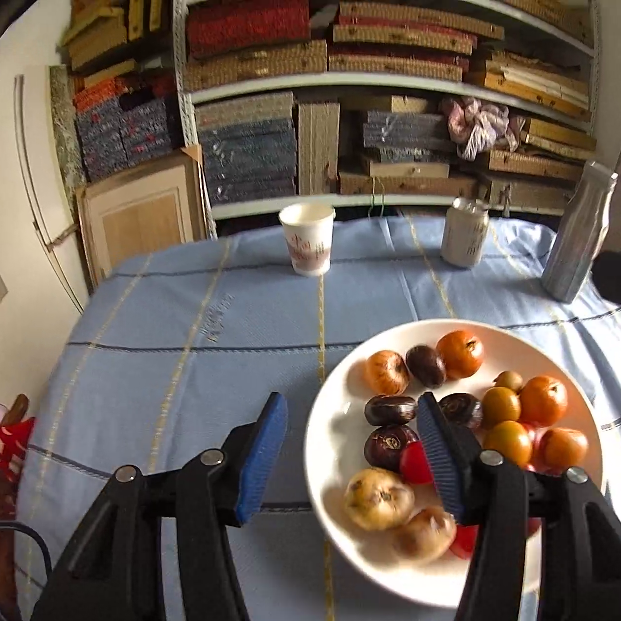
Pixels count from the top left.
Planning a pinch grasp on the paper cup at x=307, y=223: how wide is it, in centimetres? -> around 6.0 centimetres
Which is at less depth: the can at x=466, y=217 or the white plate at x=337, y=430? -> the white plate
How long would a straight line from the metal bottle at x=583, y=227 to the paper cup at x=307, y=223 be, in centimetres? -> around 37.1 centimetres
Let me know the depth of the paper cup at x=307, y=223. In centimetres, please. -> around 35.2 centimetres
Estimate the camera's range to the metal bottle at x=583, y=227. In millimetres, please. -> around 306 millimetres
